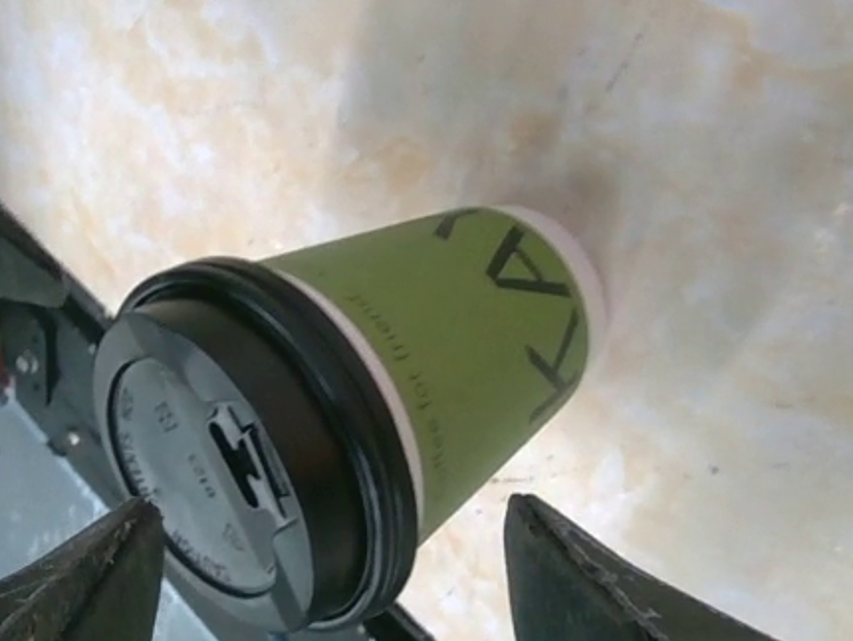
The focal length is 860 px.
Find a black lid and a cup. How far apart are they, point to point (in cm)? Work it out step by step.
Black lid: at (252, 439), depth ~ 16.1 cm
Cup: at (328, 380), depth ~ 16.2 cm
Gap across the image ~ 1.8 cm
Depth gap = 16.2 - 16.1 = 0.1 cm
Total distance = sqrt(gap across the image**2 + depth gap**2) = sqrt(1.8**2 + 0.1**2) = 1.8 cm
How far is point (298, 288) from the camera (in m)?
0.174
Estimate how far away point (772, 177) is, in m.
0.196
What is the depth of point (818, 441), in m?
0.212
